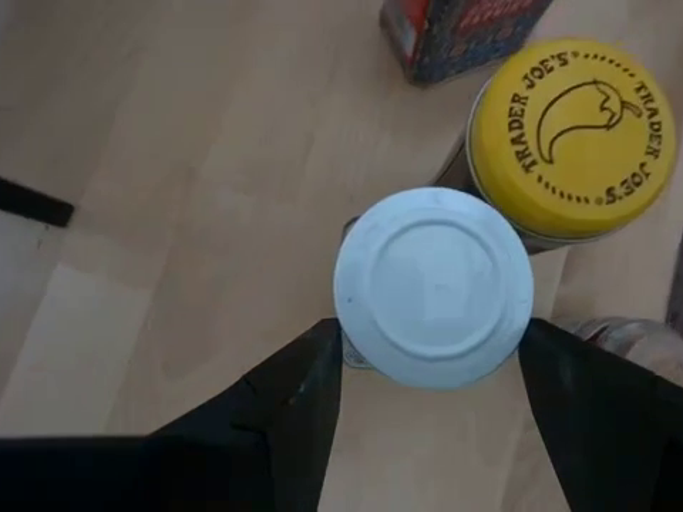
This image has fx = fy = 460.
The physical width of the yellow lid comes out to 51mm.
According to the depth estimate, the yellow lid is 110mm from the camera.
